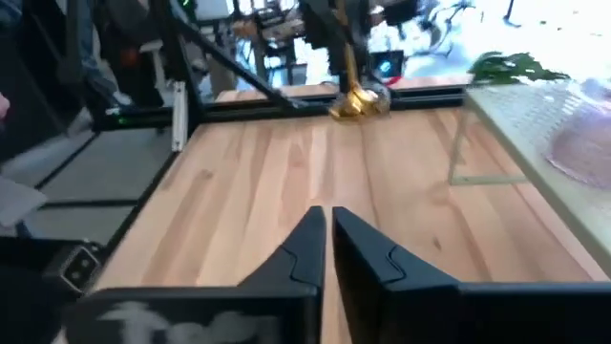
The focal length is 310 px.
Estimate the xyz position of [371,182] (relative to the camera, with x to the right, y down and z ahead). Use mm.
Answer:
(112, 18, 506)

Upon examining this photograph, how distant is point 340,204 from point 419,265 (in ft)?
1.350

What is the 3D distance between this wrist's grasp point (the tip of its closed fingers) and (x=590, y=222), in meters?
0.217

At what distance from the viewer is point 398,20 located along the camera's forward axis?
370mm

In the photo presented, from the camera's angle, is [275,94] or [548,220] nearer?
[548,220]

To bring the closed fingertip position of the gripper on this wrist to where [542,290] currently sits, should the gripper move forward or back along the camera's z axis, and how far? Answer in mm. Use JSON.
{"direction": "back", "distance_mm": 73}

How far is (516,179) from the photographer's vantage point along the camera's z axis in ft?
1.548

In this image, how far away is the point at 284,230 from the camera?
17.46 inches

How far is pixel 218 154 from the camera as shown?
2.068 feet

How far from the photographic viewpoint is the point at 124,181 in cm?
208.5

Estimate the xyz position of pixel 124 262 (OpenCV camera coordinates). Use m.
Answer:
(-0.250, 0.126, 0.431)

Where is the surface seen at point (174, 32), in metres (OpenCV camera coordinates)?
(-0.258, -0.281, 0.616)

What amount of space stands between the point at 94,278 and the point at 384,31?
1.609ft

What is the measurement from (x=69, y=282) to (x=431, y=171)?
53.2cm

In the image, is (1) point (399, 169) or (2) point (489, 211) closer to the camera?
(2) point (489, 211)

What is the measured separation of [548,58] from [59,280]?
32.01 inches

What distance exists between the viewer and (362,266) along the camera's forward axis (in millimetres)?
75

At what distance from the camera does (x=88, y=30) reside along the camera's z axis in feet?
2.097

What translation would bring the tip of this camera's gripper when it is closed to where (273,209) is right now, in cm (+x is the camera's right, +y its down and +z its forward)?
(-5.6, 4.0, 37.2)

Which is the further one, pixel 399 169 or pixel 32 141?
pixel 32 141

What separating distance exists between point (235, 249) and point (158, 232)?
13.4cm

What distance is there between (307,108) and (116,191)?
5.931 ft

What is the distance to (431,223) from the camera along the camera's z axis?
1.393ft

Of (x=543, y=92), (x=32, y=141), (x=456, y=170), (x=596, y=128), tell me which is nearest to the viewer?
(x=596, y=128)

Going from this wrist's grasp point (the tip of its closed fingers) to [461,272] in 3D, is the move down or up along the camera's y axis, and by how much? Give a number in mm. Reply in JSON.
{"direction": "down", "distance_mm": 99}

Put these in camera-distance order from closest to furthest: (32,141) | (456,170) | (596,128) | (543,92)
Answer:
(596,128)
(543,92)
(456,170)
(32,141)

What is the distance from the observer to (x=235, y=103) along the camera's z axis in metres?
0.757
